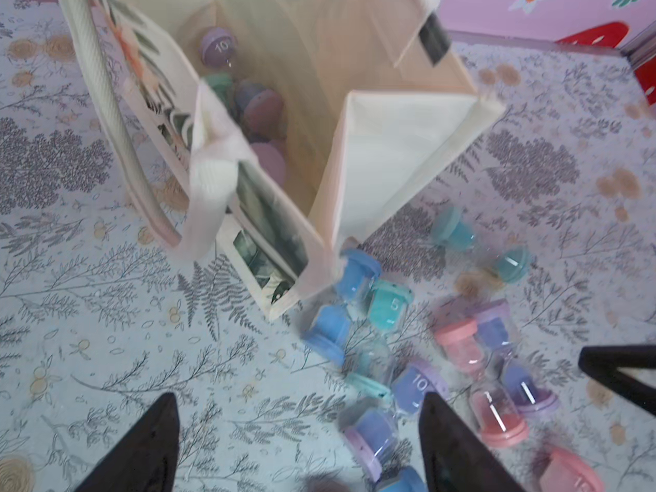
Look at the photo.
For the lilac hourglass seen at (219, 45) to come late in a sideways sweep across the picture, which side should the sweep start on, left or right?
Right
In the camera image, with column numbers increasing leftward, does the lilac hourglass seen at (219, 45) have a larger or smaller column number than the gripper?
Larger
